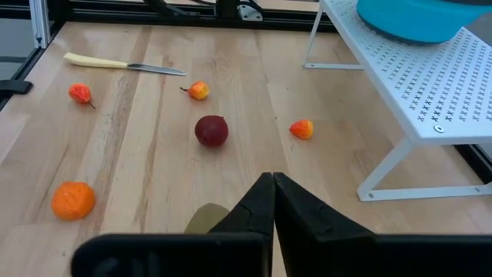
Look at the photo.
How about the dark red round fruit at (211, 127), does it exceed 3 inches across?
No.

